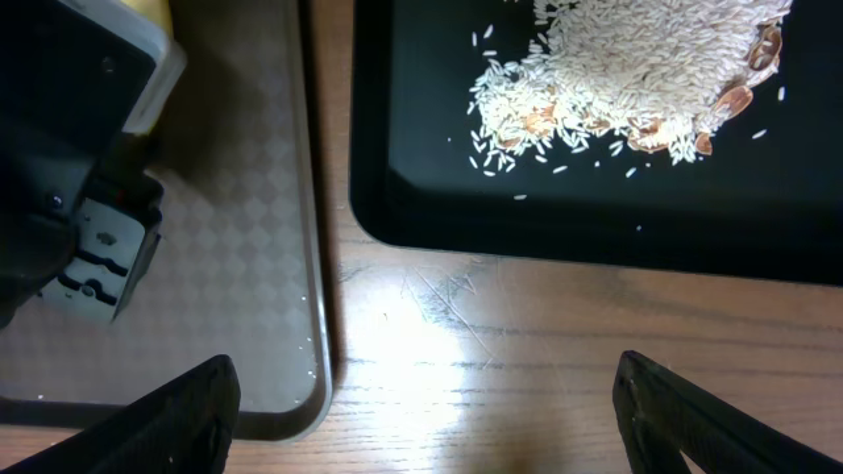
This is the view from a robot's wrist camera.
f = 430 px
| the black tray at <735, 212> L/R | Right |
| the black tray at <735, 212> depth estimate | 219mm |
